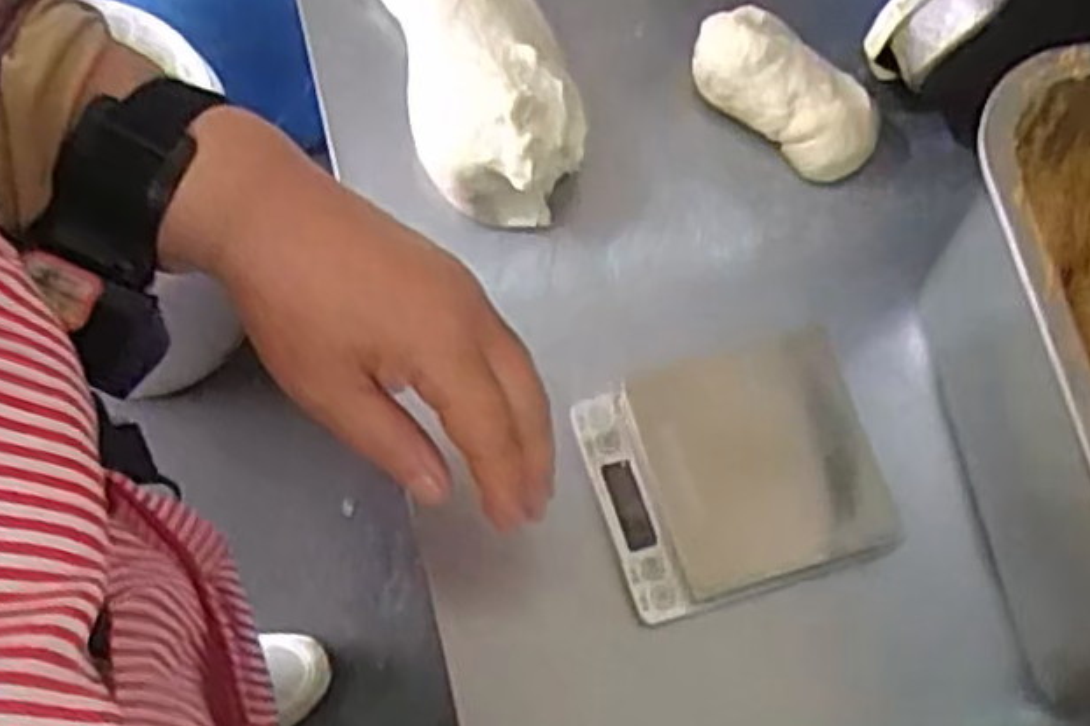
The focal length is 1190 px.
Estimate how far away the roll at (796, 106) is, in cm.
60.1
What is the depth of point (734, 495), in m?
0.532
